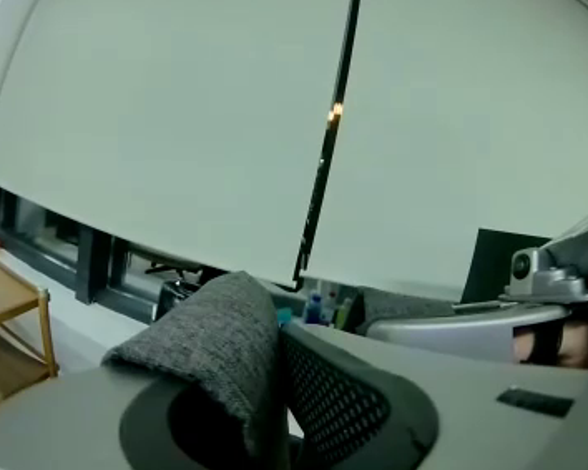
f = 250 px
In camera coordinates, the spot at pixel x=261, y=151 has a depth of 724 mm.
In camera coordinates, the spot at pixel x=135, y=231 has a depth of 765 mm.
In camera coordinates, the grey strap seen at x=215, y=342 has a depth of 83 mm.
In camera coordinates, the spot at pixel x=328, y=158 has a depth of 732 mm.
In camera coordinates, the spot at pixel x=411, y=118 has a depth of 719 mm.
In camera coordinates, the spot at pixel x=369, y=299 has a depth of 165 mm.
